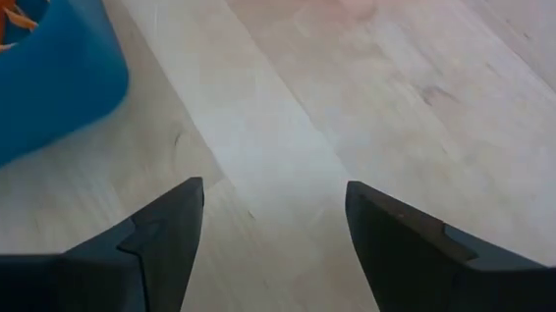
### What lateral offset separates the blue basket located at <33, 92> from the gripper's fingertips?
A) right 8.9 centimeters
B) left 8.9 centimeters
B)

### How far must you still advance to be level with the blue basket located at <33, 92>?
1.8 centimeters

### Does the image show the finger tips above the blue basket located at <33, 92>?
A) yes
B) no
B)

